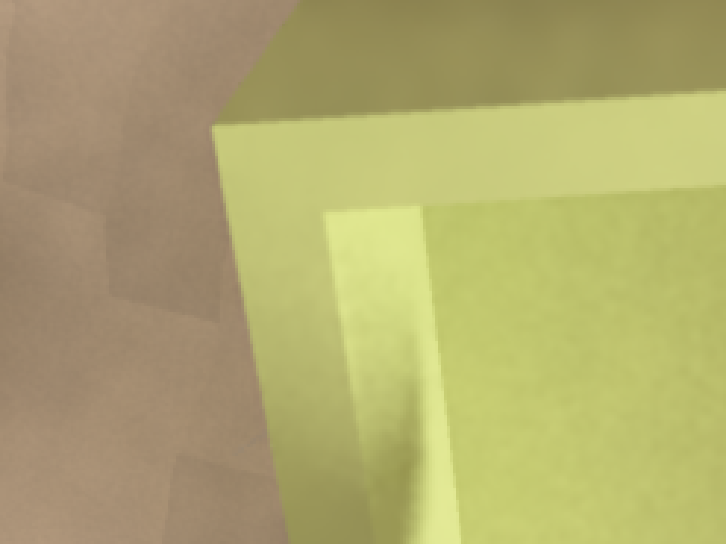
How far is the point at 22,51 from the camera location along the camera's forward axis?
18.9cm

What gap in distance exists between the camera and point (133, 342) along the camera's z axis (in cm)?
20.4

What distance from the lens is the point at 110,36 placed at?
0.187 m

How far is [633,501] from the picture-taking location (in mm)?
200

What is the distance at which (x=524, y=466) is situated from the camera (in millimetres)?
200

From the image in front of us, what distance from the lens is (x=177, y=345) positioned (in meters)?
0.203

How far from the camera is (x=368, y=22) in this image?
0.461 feet

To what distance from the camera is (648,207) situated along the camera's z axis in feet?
0.599
